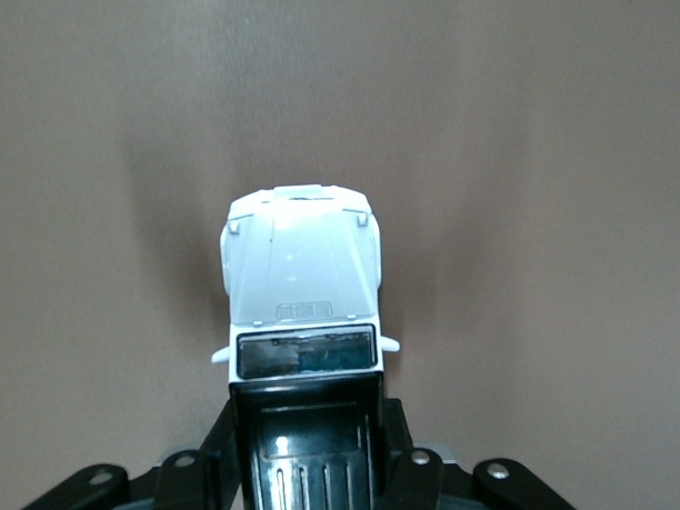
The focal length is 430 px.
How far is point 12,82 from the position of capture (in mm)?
142

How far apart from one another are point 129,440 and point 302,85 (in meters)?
0.15

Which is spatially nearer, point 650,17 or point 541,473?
point 650,17

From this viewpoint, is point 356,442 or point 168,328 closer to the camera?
point 356,442

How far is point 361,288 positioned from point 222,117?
3.05 inches

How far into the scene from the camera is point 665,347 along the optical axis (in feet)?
0.61

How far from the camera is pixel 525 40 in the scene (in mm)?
157

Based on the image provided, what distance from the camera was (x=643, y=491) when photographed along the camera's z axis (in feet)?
0.65

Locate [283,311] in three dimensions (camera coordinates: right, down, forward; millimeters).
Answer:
(-17, 17, 129)

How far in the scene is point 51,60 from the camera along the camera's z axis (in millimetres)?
142

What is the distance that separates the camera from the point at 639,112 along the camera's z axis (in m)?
0.17

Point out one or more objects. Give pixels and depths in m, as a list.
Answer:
- white jeep toy [303, 279]: 0.129 m

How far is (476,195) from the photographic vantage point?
0.541ft

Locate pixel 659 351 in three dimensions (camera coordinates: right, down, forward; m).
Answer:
(0.139, 0.042, 0.185)

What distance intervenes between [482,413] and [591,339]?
0.06m

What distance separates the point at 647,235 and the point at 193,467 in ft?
0.62

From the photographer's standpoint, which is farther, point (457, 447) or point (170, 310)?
point (457, 447)

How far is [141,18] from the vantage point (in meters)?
0.14
